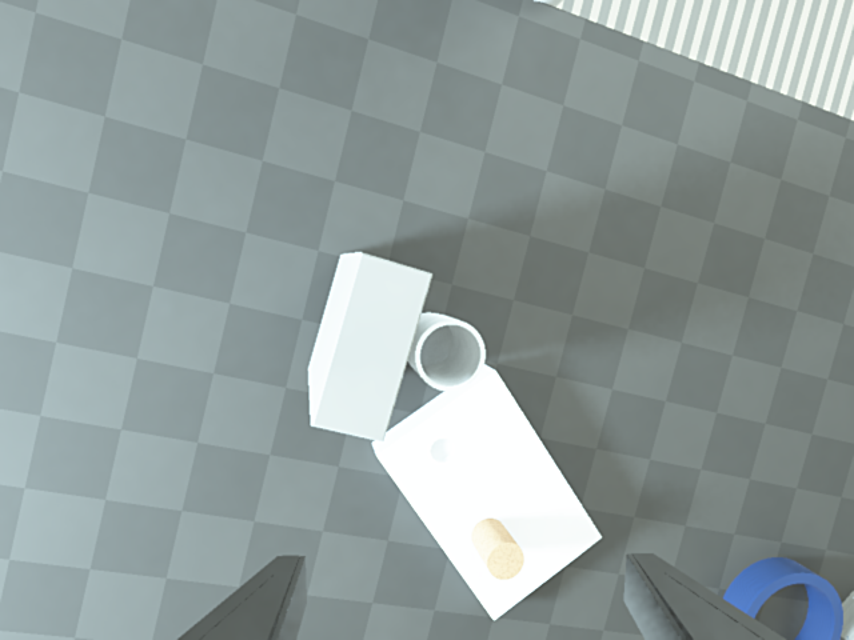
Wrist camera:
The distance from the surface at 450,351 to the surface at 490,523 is 113 millimetres.
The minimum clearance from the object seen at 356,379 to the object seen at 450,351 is 18 millimetres.
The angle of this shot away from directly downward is 13 deg.
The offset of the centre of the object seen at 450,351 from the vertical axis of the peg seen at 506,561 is 131 millimetres.
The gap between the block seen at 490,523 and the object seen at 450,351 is 16 millimetres.
